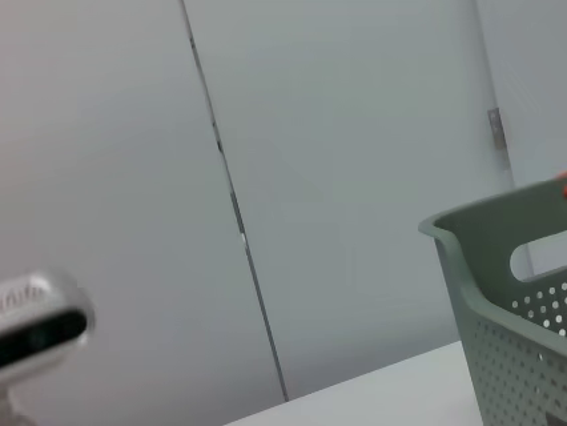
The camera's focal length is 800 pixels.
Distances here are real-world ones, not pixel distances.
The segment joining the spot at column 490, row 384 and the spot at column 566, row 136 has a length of 40.8 centimeters.
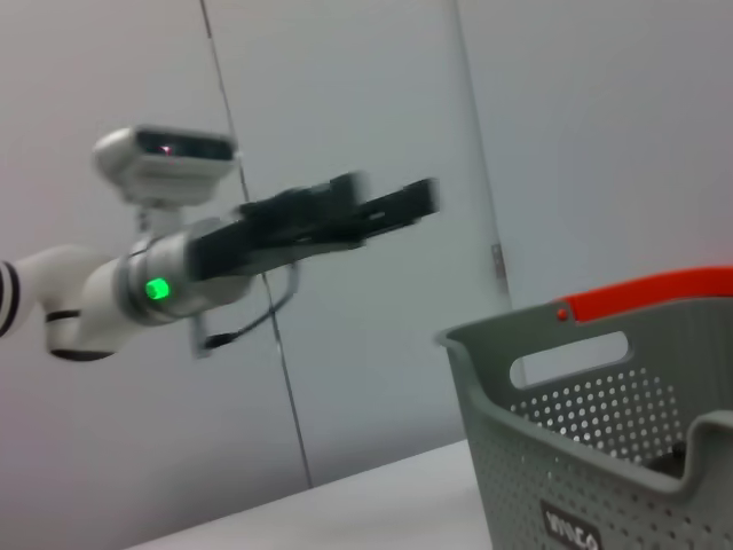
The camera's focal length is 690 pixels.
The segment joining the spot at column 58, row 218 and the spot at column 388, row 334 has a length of 41.1 centimeters.
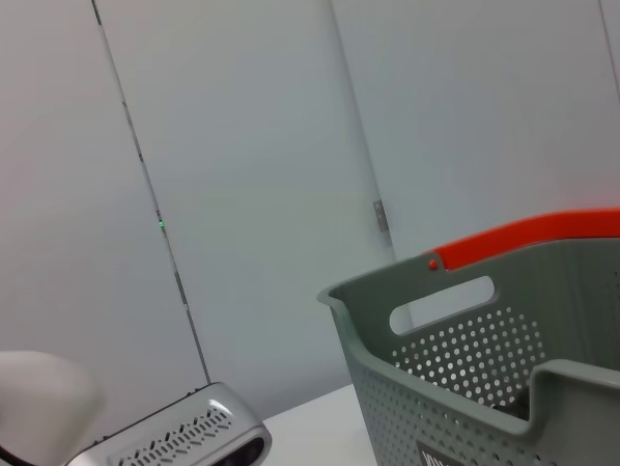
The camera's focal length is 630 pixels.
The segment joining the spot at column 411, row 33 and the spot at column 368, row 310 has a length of 35.8 centimeters.
